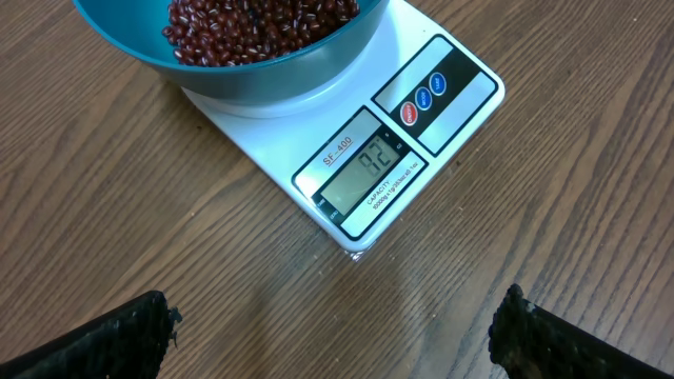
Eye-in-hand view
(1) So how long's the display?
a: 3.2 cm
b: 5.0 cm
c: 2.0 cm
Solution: b: 5.0 cm
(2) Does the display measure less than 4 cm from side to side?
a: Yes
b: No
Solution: a: Yes
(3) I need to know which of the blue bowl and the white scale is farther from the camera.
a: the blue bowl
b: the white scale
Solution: b: the white scale
